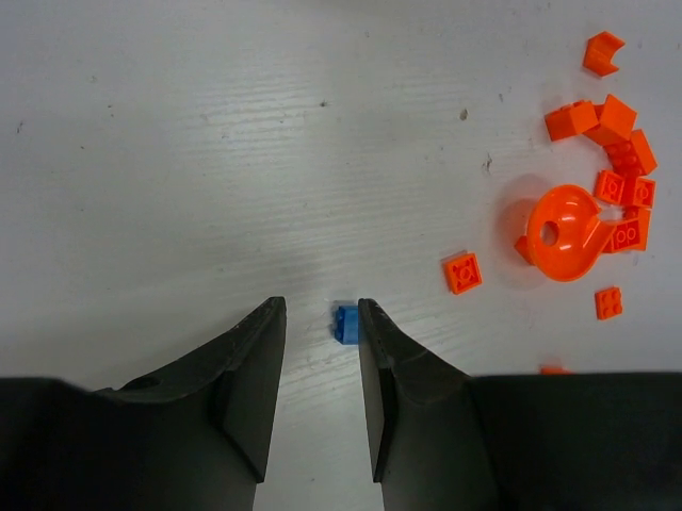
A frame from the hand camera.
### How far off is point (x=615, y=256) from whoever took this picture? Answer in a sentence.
The distance from the camera to point (x=615, y=256) is 0.241 meters.

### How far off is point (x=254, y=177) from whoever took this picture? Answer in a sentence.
The distance from the camera to point (x=254, y=177) is 0.168 meters.

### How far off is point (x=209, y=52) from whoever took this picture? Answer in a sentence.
The distance from the camera to point (x=209, y=52) is 0.159 meters.

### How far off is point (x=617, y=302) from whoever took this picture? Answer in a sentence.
The distance from the camera to point (x=617, y=302) is 0.241 meters.

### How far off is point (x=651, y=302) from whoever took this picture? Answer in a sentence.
The distance from the camera to point (x=651, y=302) is 0.254 meters.

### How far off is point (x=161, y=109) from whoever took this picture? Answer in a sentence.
The distance from the camera to point (x=161, y=109) is 0.155 meters.

